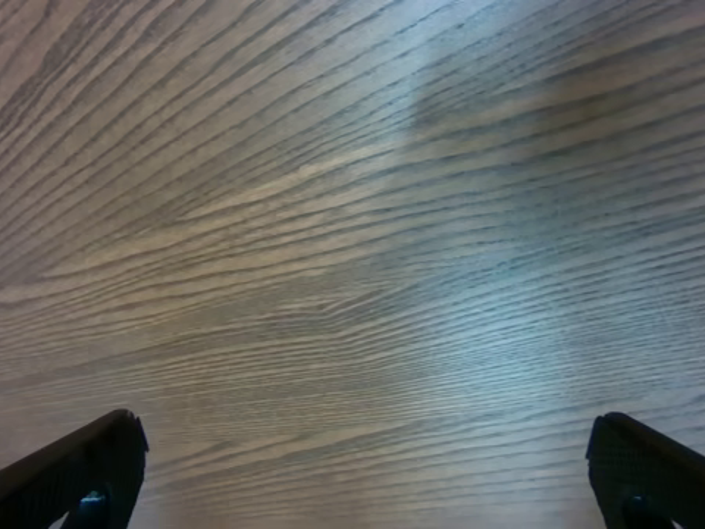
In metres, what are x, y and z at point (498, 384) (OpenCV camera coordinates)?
(0.079, 0.064, 0.253)

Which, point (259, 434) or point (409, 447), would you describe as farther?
point (259, 434)

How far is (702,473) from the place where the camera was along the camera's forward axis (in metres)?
0.065

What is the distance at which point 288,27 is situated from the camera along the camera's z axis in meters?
0.200

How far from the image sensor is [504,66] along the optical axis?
0.595 feet

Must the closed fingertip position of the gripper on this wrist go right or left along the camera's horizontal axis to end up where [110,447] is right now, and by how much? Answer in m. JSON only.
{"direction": "left", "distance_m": 0.045}

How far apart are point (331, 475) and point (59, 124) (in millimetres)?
278

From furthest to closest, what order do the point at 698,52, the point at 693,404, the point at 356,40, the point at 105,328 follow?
the point at 105,328, the point at 693,404, the point at 356,40, the point at 698,52

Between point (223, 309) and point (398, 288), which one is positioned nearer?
point (398, 288)

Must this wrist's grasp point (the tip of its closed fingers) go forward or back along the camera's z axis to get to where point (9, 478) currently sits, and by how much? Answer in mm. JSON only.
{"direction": "back", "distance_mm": 29}

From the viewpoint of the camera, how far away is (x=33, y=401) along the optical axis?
1.365 feet

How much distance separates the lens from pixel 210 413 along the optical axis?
0.344 m

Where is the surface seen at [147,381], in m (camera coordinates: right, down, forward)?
(-0.148, 0.085, 0.349)

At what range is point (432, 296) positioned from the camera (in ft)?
0.789

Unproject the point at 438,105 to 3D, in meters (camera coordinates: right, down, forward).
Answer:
(0.036, -0.066, 0.196)

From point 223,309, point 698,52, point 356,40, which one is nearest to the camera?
point 698,52

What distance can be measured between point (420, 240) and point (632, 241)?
91 millimetres

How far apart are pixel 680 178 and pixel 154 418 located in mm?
370

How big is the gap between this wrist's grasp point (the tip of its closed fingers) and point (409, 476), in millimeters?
243

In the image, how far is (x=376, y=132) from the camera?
210 millimetres

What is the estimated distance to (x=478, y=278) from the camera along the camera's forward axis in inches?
8.97

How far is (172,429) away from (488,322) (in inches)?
10.40

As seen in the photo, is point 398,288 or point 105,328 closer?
point 398,288

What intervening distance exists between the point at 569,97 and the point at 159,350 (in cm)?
28.9

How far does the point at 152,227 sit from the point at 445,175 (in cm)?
17.2

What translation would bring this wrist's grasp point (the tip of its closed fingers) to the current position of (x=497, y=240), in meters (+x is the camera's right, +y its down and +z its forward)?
(0.064, -0.046, 0.121)

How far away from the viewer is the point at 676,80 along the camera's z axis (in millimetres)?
166
